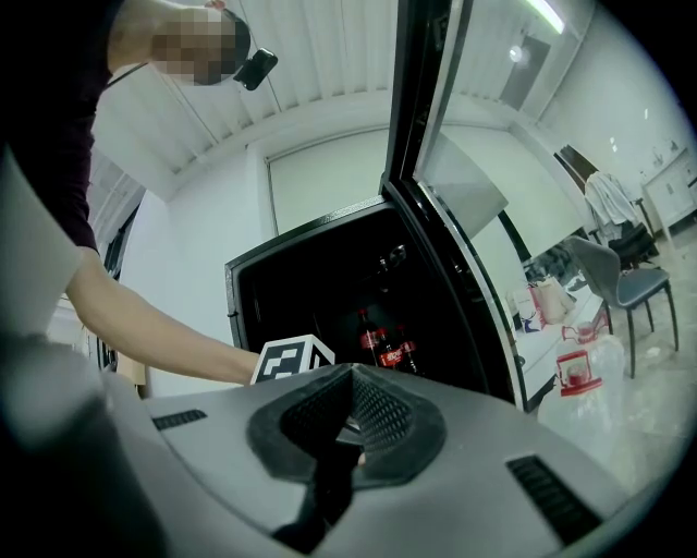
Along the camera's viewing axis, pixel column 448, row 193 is 0.167 m out.
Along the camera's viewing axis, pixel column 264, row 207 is 1.008 m out.
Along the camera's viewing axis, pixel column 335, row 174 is 1.227 m out.
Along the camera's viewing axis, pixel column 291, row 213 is 1.136 m out.
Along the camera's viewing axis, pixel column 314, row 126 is 1.240 m out.
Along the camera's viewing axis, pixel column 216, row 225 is 0.972 m out.
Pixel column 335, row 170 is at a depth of 1.240 m.
